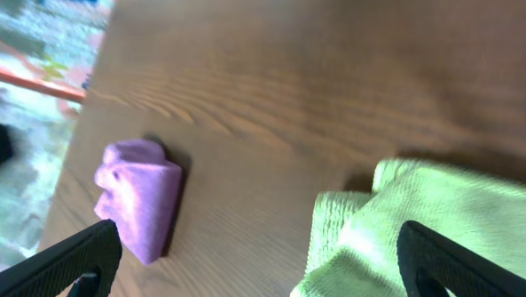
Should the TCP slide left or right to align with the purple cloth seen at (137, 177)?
left
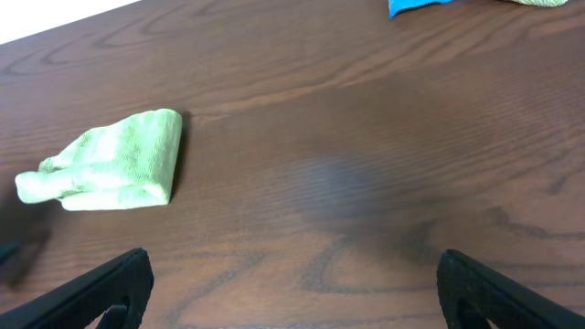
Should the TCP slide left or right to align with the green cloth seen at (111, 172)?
left
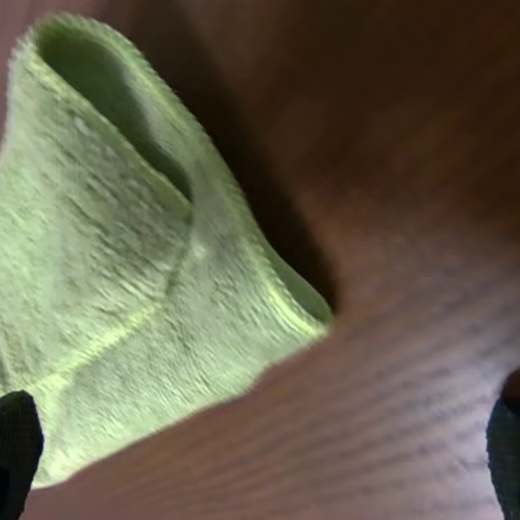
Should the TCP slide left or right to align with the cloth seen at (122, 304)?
left
